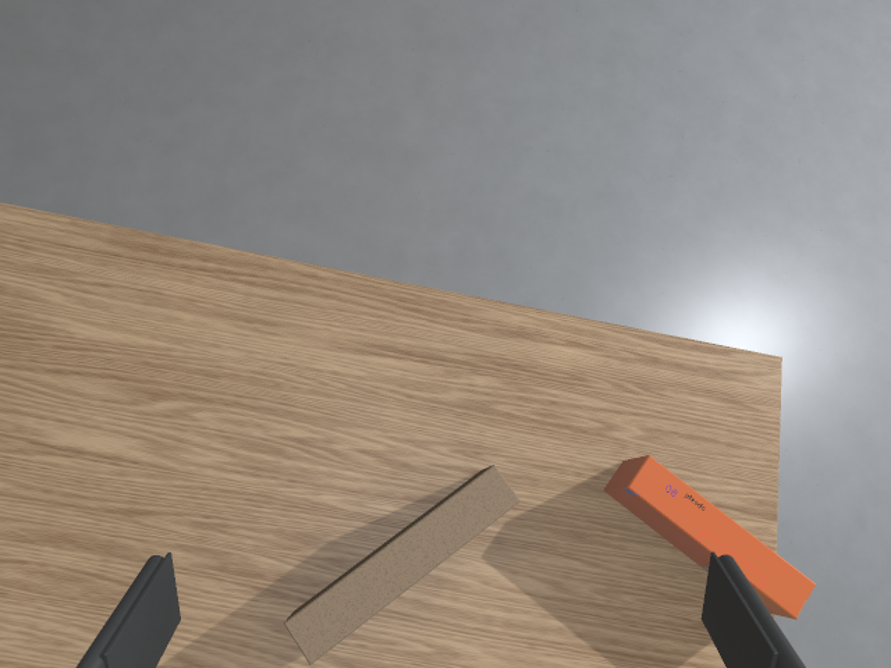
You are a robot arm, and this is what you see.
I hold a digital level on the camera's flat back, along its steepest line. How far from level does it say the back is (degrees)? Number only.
16
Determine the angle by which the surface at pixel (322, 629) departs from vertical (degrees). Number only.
90
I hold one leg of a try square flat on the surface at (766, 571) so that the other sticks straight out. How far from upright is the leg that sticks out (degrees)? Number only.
0
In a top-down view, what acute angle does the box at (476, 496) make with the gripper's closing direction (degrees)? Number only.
36
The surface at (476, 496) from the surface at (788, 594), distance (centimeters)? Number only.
19.2
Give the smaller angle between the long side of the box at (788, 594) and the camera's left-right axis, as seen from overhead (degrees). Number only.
38
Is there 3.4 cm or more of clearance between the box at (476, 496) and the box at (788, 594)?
Yep.
